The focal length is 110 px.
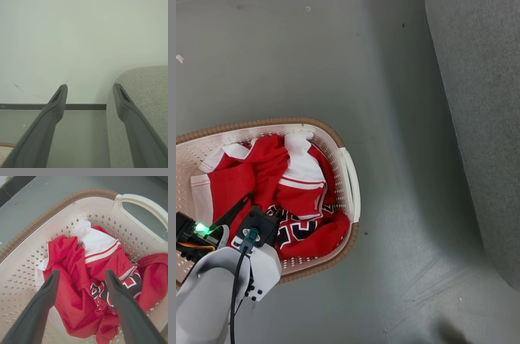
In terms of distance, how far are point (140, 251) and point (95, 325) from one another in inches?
6.41

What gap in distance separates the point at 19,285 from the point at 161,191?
473mm

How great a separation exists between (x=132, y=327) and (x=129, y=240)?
7.04 inches

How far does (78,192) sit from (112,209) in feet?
0.205

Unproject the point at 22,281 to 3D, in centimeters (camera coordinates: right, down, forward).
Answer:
(-12.6, 4.5, 23.3)

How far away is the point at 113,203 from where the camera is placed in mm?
179

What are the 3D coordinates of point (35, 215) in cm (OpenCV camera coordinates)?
(-15.3, -14.3, 35.5)

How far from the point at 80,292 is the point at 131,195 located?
0.178m

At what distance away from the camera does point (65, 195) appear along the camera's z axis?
1.196 feet

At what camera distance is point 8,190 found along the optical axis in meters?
0.357

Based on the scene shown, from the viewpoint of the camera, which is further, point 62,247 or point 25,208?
point 25,208

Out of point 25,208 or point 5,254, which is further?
point 25,208

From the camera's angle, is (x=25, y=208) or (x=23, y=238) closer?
(x=23, y=238)

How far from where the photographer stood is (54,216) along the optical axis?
180 millimetres

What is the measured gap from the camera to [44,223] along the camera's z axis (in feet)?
0.584

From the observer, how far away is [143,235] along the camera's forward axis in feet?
0.593

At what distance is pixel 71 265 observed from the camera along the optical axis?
8.12 inches

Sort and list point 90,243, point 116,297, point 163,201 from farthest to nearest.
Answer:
point 163,201, point 90,243, point 116,297

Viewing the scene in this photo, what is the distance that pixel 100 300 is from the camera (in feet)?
0.637

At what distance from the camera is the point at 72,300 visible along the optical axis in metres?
0.201

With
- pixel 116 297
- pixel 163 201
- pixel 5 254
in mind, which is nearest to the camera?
pixel 116 297

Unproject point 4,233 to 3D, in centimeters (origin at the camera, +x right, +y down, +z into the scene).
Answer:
(-25.0, -8.5, 34.9)

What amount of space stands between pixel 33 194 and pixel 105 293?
39.7cm
